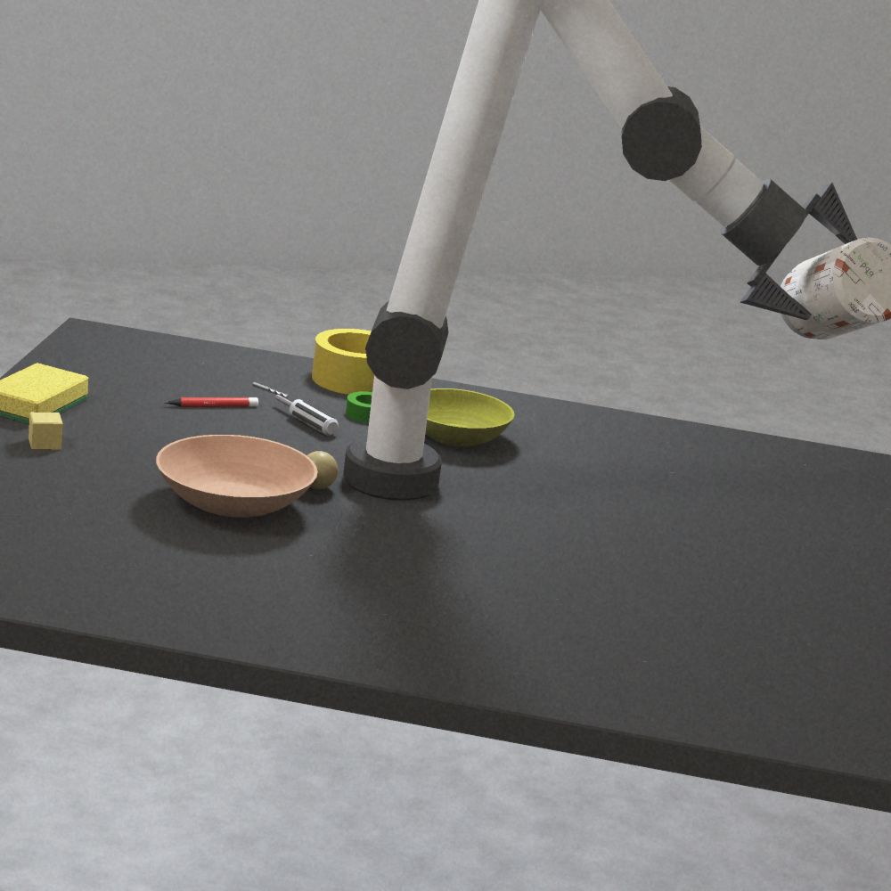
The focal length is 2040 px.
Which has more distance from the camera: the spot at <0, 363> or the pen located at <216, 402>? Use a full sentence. Of the pen located at <216, 402> and the spot at <0, 363>, the one sitting further away is the spot at <0, 363>.
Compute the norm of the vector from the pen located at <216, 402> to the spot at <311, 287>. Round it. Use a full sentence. The real-world distance between the pen located at <216, 402> and the spot at <311, 287> is approximately 3.1 m.
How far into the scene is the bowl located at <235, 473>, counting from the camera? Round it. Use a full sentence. The distance between the lens and the bowl located at <235, 473> is 2.1 m.
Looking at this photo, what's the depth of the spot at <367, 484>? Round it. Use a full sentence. The spot at <367, 484> lies at roughly 2.1 m from the camera.
